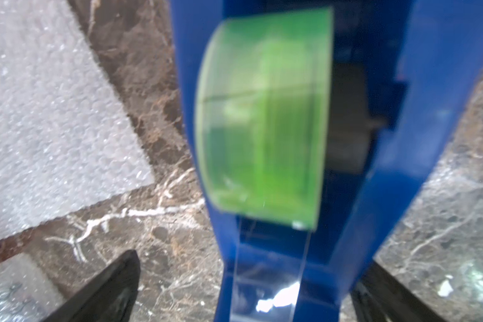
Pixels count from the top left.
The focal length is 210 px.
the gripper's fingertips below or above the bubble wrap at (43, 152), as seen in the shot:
below
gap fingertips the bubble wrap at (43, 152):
19 cm
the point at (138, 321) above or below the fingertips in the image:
below
